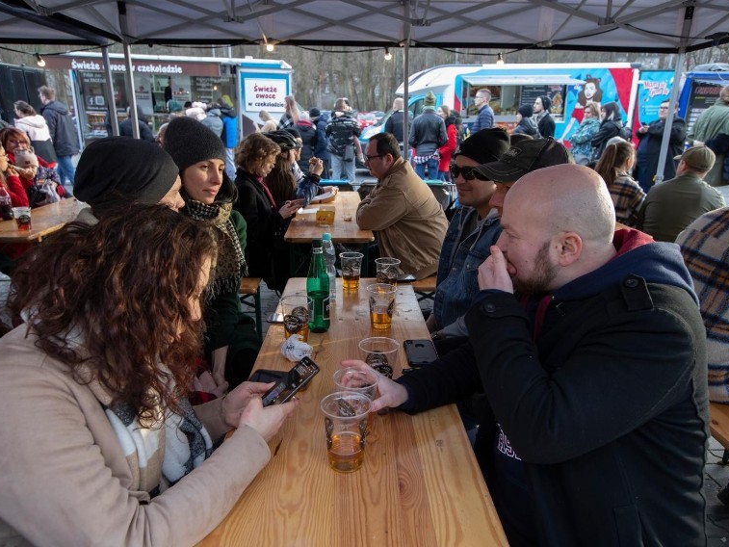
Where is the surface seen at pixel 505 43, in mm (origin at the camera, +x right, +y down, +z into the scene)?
(1801, -2940, 6209)

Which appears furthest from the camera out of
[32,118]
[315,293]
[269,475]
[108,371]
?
[32,118]

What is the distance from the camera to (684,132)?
8892mm

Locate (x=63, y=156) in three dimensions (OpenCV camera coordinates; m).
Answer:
(-6.53, -2.54, 10.56)

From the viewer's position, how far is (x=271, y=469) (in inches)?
49.4

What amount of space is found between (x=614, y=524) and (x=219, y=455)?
925 mm

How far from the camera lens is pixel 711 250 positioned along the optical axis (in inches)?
81.5

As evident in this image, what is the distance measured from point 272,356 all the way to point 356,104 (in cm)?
2903

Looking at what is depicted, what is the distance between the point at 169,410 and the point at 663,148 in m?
7.10

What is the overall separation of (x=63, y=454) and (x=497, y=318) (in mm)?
969

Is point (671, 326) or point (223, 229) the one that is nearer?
point (671, 326)

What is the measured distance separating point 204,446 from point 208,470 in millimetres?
275

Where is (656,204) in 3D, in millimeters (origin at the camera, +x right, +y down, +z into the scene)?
(2661, -628, 4416)

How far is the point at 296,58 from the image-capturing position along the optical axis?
28.7 meters

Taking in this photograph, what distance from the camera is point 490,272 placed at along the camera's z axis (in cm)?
135

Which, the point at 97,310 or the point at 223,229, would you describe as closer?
the point at 97,310

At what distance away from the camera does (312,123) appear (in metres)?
10.2

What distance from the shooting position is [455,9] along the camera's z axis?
5.54 meters

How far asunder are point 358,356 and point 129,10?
558 centimetres

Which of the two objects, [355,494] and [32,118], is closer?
[355,494]

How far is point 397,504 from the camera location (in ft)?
3.72

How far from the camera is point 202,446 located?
1.35m

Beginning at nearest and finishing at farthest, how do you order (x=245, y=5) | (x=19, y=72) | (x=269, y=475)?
(x=269, y=475)
(x=245, y=5)
(x=19, y=72)
